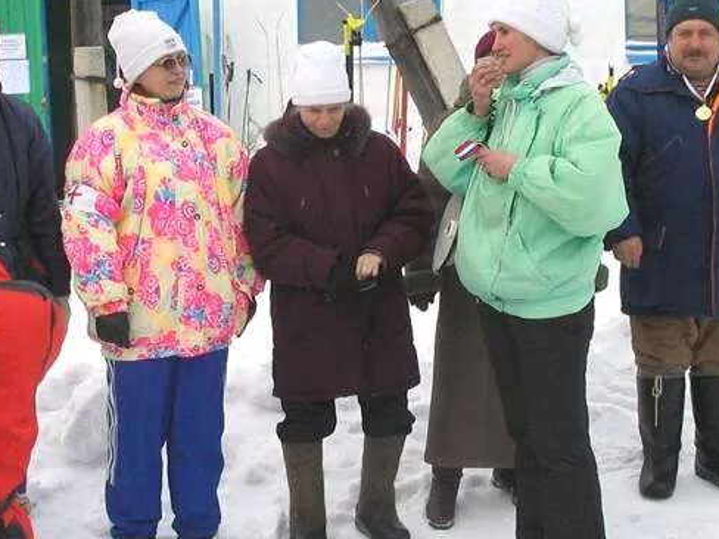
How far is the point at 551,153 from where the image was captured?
9.61ft

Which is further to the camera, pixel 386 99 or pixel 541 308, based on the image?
pixel 386 99

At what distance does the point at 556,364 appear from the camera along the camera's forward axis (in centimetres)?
296

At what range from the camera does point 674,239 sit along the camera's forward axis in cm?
384

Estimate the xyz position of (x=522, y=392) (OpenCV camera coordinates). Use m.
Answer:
(0.45, 0.34, 3.10)

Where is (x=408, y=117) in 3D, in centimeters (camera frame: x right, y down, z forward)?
(48, -148, 1099)

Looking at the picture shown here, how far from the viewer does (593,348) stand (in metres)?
5.50

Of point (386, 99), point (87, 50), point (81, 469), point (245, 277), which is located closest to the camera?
point (245, 277)

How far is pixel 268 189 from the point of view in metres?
3.43

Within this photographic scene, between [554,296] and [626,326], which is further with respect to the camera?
[626,326]

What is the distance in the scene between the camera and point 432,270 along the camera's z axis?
3.72 meters

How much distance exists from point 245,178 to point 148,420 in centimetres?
80

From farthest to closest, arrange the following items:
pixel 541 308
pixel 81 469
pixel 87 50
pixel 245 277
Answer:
pixel 87 50 → pixel 81 469 → pixel 245 277 → pixel 541 308

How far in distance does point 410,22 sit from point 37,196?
2.17m

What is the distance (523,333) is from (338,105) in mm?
947

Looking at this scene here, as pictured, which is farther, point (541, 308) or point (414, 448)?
point (414, 448)

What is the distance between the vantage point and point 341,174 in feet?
11.4

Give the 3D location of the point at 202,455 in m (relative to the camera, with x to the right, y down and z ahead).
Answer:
(-0.49, 0.58, 3.52)

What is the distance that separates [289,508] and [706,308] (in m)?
1.56

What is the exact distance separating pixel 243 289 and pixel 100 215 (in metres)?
0.51

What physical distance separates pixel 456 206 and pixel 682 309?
0.97m

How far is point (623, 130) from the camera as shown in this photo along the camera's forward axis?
3827 millimetres

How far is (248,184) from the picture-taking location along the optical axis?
347cm
